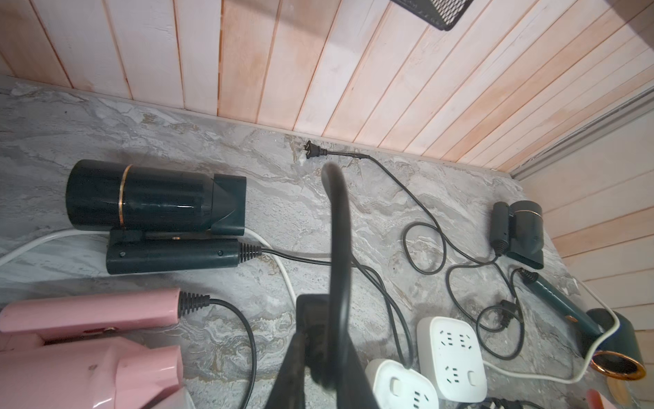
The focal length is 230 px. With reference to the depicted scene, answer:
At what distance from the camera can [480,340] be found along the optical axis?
39.0 cm

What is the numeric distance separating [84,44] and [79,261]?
243 mm

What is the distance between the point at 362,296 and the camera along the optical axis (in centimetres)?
33.9

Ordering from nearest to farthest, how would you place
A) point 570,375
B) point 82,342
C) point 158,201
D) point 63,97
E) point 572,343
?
1. point 82,342
2. point 158,201
3. point 63,97
4. point 570,375
5. point 572,343

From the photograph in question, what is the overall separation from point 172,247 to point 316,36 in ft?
1.03

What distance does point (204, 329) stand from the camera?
0.24m

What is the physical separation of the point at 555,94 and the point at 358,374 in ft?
2.33

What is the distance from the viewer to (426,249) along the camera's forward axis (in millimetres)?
437

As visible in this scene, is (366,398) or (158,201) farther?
(158,201)

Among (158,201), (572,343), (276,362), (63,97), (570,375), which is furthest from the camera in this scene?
(572,343)

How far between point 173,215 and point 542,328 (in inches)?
27.02

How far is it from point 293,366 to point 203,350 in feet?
0.73

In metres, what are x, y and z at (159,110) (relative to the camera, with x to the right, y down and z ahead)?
(-0.245, -0.128, 0.335)

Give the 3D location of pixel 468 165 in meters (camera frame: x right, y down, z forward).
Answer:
(0.384, -0.099, 0.645)

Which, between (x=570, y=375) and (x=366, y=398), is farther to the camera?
(x=570, y=375)

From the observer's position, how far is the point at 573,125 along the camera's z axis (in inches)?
24.61

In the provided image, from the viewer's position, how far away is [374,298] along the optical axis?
34.6 cm

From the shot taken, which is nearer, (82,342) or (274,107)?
(82,342)

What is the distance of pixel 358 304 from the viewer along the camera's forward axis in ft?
1.08

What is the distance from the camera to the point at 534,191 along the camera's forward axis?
0.74 meters

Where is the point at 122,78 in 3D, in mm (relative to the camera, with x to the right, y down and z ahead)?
(-280, -161, 312)

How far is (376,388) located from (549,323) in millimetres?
476

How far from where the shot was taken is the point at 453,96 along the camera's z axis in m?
0.46
